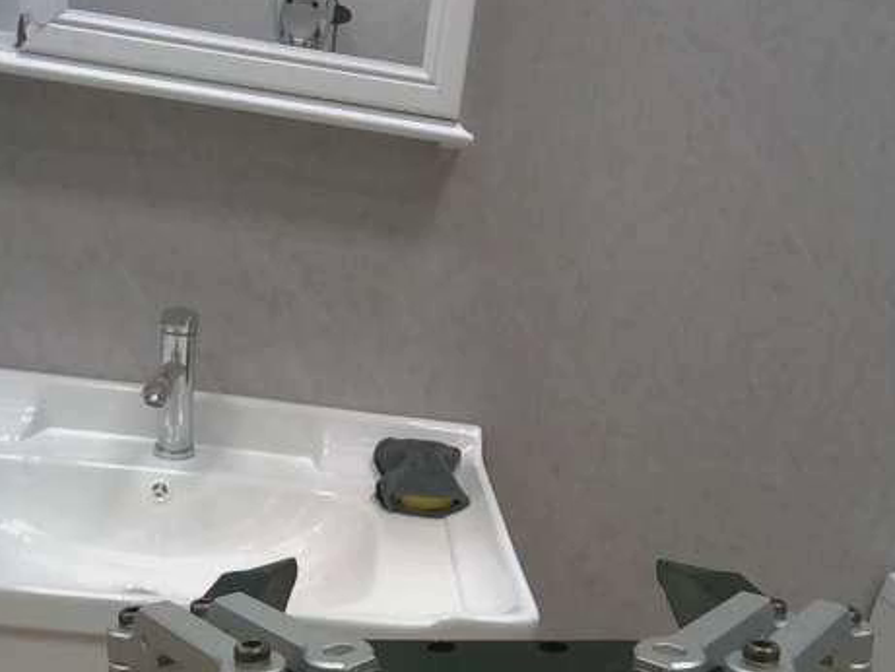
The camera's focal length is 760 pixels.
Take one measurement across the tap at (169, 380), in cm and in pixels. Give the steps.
Real size ≈ 18.9 cm
Opposite edges: (166, 457), (172, 307)
Size in pixels = sqrt((172 - 166)^2 + (457 - 307)^2) = 150 px
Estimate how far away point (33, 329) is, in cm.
95.5
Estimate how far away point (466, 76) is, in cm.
90.5
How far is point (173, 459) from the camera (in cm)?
93.7
